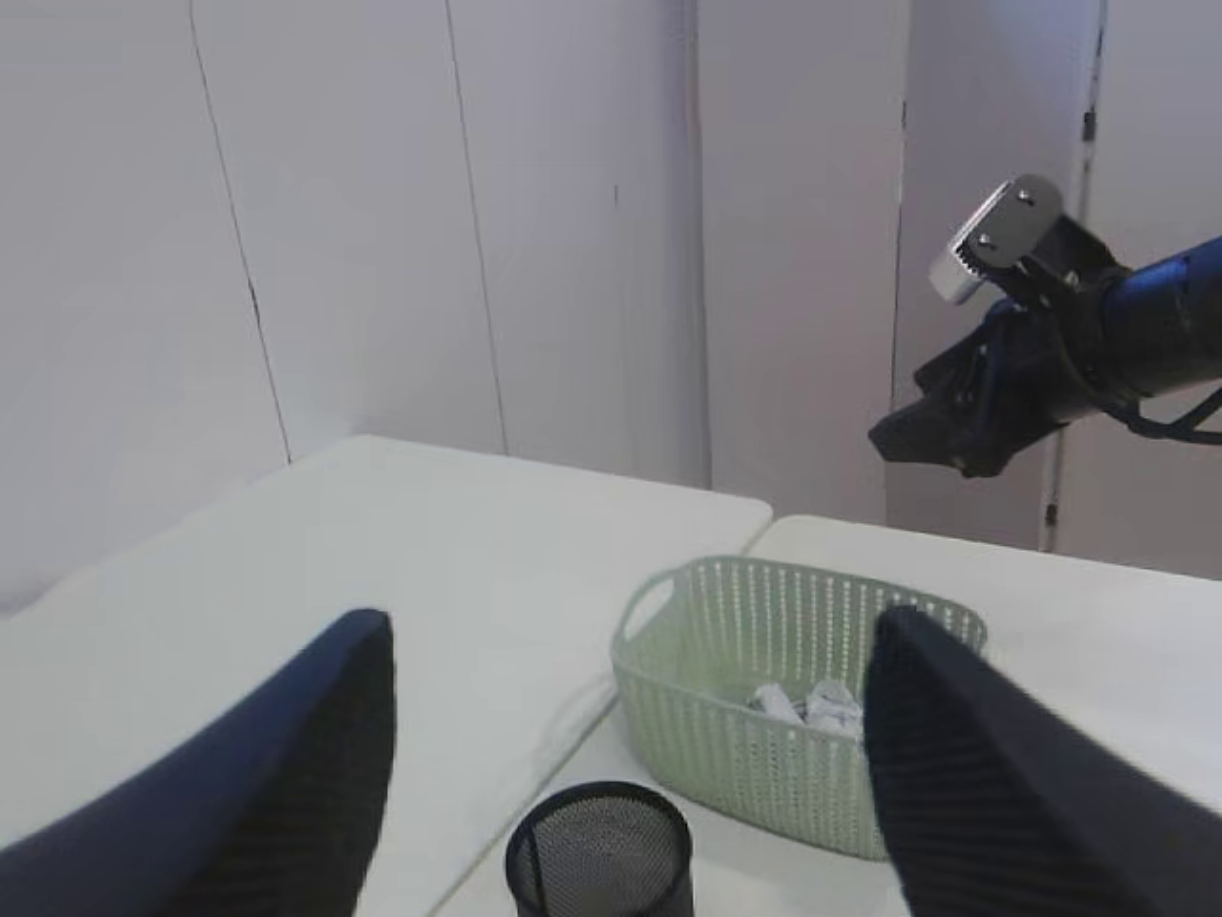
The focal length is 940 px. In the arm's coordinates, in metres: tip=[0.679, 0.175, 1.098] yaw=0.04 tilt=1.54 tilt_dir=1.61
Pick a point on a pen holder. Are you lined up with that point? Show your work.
Pen holder: pixel (598, 860)
Spot straight below the gripper: below the picture
Error right in the picture ≈ -0.030 m
Error up in the picture ≈ 0.246 m
Picture right, in the arm's axes = (cos(yaw), sin(yaw)) = (cos(0.04), sin(0.04)) = (0.999, 0.040)
Picture up, in the arm's axes = (-sin(yaw), cos(yaw)) = (-0.040, 0.999)
Move = error right × picture right + error up × picture up = -0.030 × (0.999, 0.040) + 0.246 × (-0.040, 0.999) = (-0.040, 0.245) m
New position = tip + move = (0.679, 0.175) + (-0.040, 0.245) = (0.639, 0.420) m
Length of the move = √((-0.040)² + 0.245²) = 0.248 m
Lined up (within 0.02 m)? 0.248 ≥ 0.02, so no
